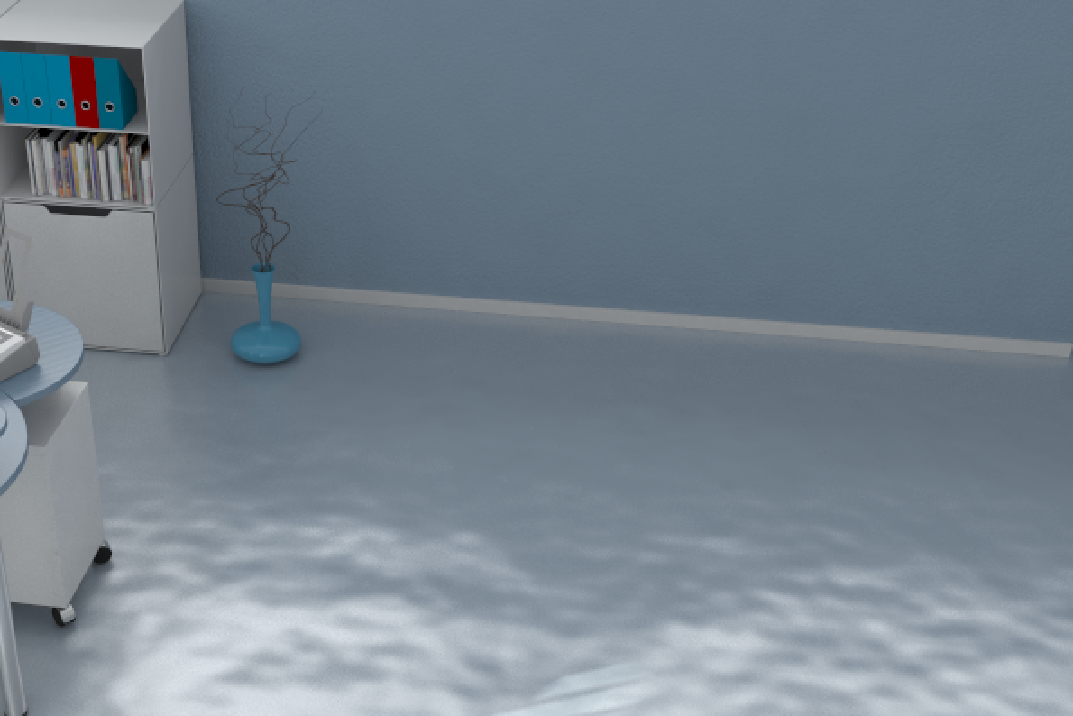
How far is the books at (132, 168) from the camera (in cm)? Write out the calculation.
Endpoints: (132, 135), (132, 201)
Physical size ≈ 23.1 cm
Apparent size = 201 − 135 = 66 px
Focal length ≈ 1600 px
Depth = focal length × physical size ÷ apparent size = 1600 × 23.1 ÷ 66 = 560.0 cm
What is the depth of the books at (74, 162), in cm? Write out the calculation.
Endpoints: (72, 133), (79, 198)
Physical size ≈ 23.0 cm
Apparent size = √((79 − 72)² + (198 − 133)²) = 65 px
Depth = focal length × physical size ÷ apparent size = 1600 × 23.0 ÷ 65 = 566.2 cm
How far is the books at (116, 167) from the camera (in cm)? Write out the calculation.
Endpoints: (115, 135), (117, 200)
Physical size ≈ 22.7 cm
Apparent size = √((117 − 115)² + (200 − 135)²) = 65 px
Depth = focal length × physical size ÷ apparent size = 1600 × 22.7 ÷ 65 = 558.8 cm
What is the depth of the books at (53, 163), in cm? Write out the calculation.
Endpoints: (50, 130), (53, 196)
Physical size ≈ 23.4 cm
Apparent size = √((53 − 50)² + (196 − 130)²) = 66 px
Depth = focal length × physical size ÷ apparent size = 1600 × 23.4 ÷ 66 = 567.3 cm
